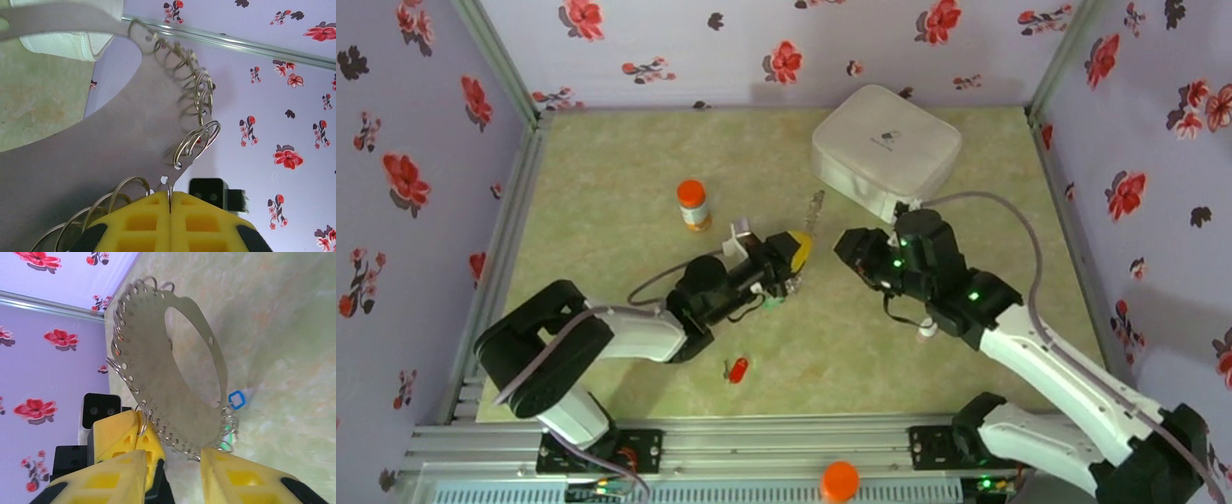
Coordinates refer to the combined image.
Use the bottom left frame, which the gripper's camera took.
Still short of the blue key at pixel (235, 398) after the jaws advance 10 cm straight ahead? -> Yes
Lateral offset, tool tip to the blue key at pixel (235, 398)? -> Right by 10 cm
